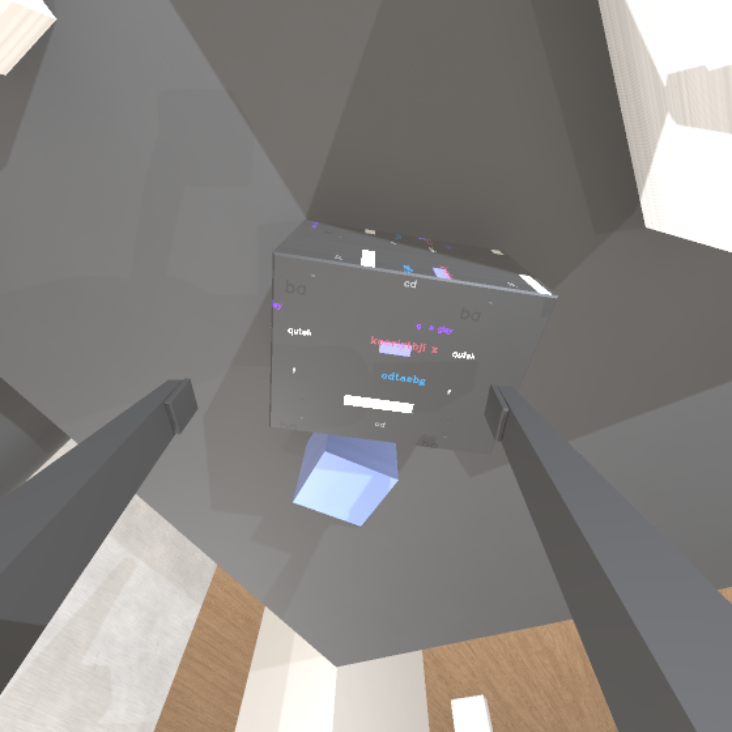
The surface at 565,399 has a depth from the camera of 23.0 cm.
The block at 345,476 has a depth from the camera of 20.0 cm.
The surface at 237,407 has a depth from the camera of 23.9 cm.
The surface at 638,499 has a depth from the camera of 27.4 cm.
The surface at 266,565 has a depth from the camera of 32.7 cm.
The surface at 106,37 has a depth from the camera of 14.8 cm.
